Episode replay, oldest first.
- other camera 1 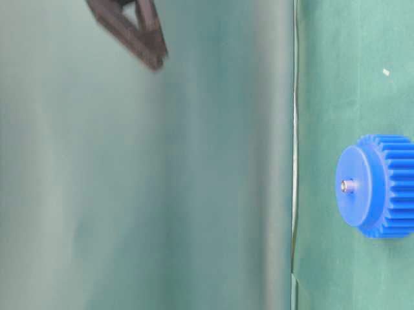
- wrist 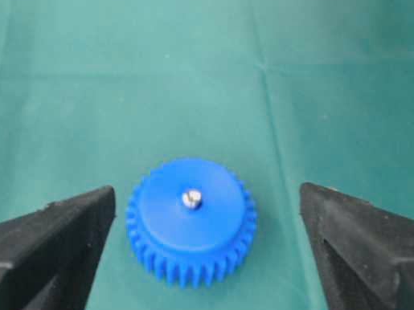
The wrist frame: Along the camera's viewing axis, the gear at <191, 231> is 34.6 centimetres out.
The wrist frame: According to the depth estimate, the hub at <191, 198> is 35.4 centimetres from the camera.
